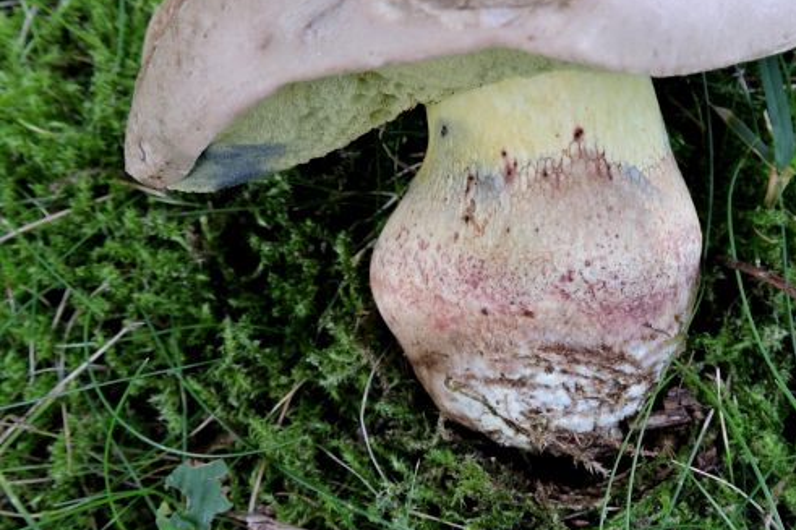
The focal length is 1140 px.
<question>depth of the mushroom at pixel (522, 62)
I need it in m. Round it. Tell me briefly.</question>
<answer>The camera is 0.17 m from the mushroom at pixel (522, 62).</answer>
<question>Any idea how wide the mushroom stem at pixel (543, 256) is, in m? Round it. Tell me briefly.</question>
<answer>0.06 m</answer>
